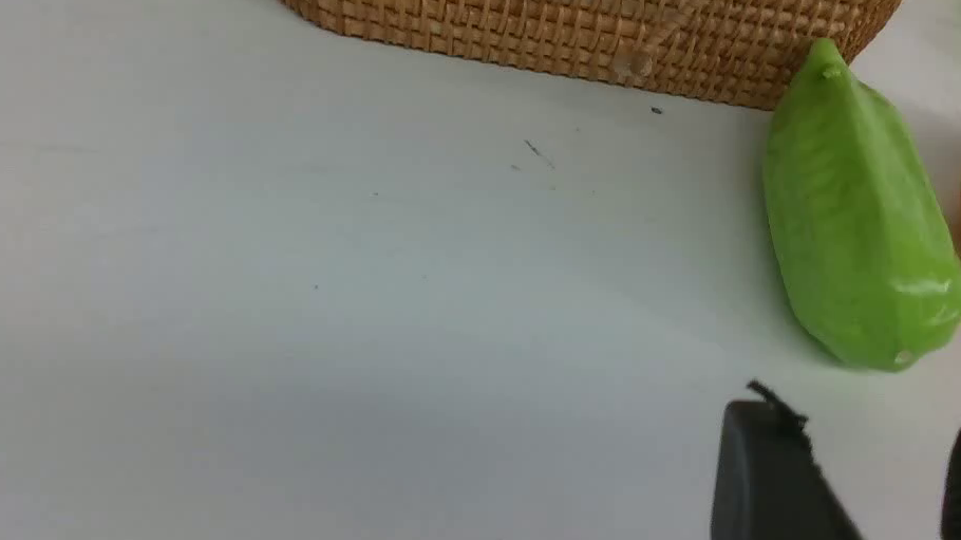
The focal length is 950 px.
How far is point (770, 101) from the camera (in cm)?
36.1
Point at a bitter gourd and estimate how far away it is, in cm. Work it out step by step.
Pixel: (856, 225)
Edges: (770, 239), (928, 178)
Apparent span = √((928 − 770)² + (239 − 178)²) = 169 px
Actual span ≈ 4.9 cm
Depth = focal length × actual span / apparent span = 950 × 4.9 / 169 = 27.5 cm
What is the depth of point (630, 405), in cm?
25.6
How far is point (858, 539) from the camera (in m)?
0.08
